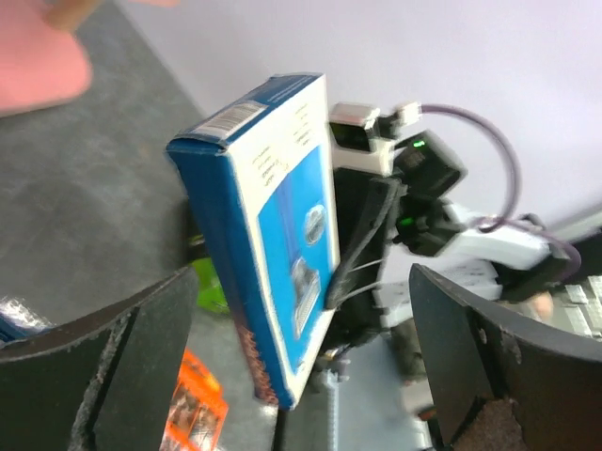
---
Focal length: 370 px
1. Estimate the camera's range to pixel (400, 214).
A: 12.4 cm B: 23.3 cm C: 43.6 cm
C: 43.6 cm
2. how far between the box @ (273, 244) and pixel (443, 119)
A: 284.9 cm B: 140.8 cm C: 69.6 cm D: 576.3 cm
C: 69.6 cm
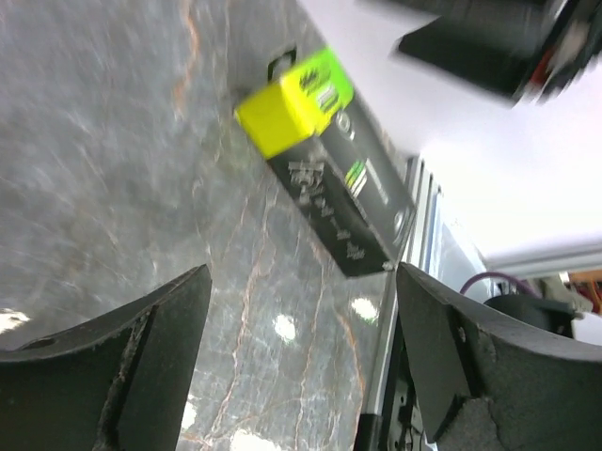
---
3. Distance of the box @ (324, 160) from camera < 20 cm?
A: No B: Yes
A: No
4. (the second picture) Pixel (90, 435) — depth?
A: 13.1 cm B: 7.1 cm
B: 7.1 cm
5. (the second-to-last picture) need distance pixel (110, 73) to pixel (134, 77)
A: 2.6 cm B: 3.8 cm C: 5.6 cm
C: 5.6 cm
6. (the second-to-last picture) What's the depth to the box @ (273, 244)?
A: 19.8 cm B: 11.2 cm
A: 19.8 cm
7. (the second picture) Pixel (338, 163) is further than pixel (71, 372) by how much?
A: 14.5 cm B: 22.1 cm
B: 22.1 cm
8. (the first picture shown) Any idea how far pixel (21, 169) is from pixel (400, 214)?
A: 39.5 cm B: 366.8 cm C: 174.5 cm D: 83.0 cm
A: 39.5 cm
